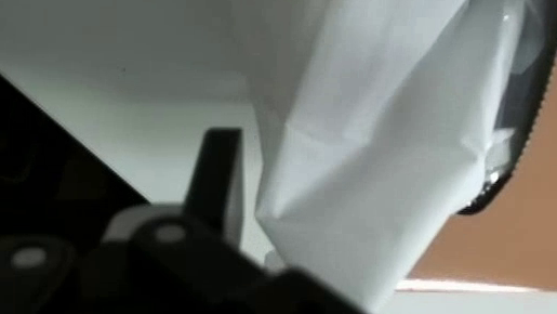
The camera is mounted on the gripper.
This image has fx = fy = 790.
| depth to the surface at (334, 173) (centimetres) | 19 |
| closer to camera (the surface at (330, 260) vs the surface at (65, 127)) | surface at (330, 260) |
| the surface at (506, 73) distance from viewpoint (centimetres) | 22 |
